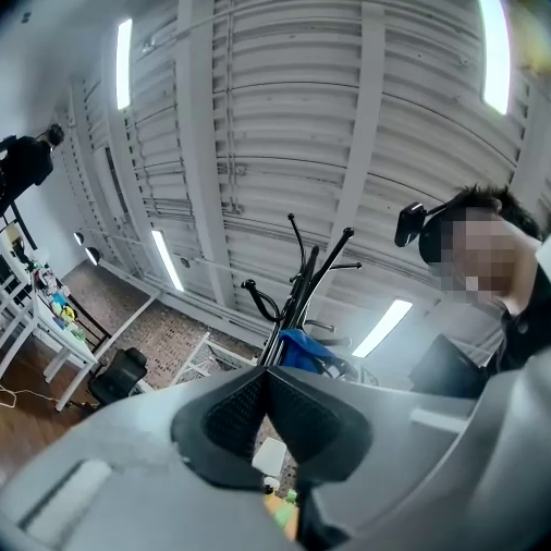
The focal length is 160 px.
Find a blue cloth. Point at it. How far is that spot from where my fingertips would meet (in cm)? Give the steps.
Where the fingertips would meet: pixel (277, 360), depth ≈ 11.0 cm
Blue cloth: pixel (303, 349), depth ≈ 27.9 cm
Forward = object depth - fingertip depth = 27.9 - 11.0 = 16.9 cm
Right of the fingertips ≈ 5.8 cm
Down from the fingertips ≈ 6.0 cm
Straight-line distance = sqrt(forward^2 + right^2 + down^2) = sqrt(16.9^2 + 5.8^2 + 6.0^2) = 18.8 cm
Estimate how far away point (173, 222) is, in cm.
262.7
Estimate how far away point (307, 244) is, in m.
1.963
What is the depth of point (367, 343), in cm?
175.6
